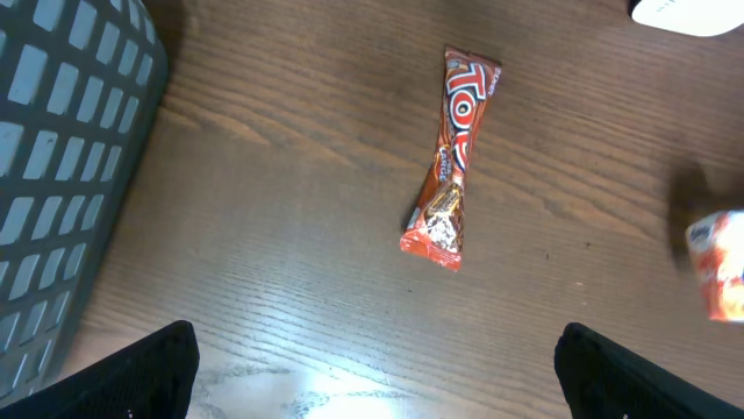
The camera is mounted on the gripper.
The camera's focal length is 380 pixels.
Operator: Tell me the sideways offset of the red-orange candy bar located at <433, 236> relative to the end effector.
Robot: Roughly 0.047 meters to the right for the red-orange candy bar located at <433, 236>.
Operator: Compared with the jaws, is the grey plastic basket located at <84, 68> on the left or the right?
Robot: For the grey plastic basket located at <84, 68>, it's left.
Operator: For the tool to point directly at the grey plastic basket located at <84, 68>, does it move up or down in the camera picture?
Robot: That's a move up.
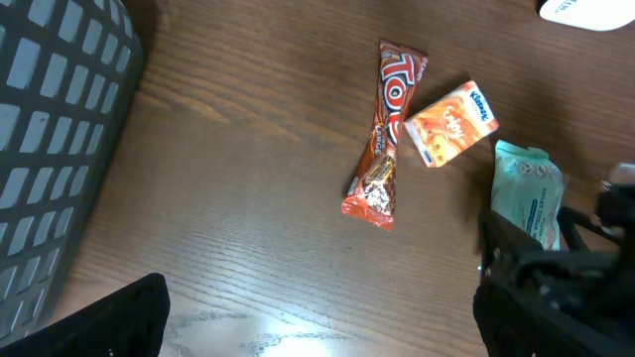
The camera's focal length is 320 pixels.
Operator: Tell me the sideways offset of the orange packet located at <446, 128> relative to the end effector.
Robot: Roughly 0.117 meters to the right for the orange packet located at <446, 128>.
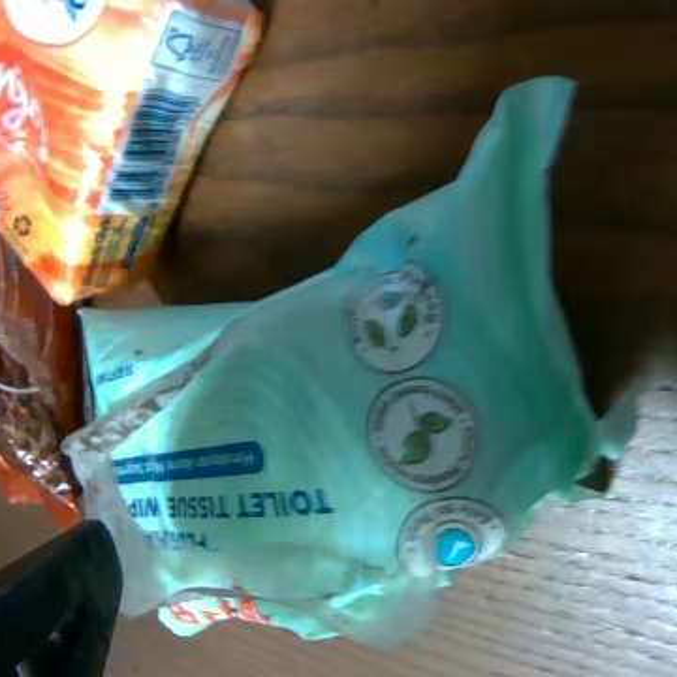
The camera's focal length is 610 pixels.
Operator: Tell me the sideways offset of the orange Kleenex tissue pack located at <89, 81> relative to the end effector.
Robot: Roughly 0.056 meters to the left for the orange Kleenex tissue pack located at <89, 81>.
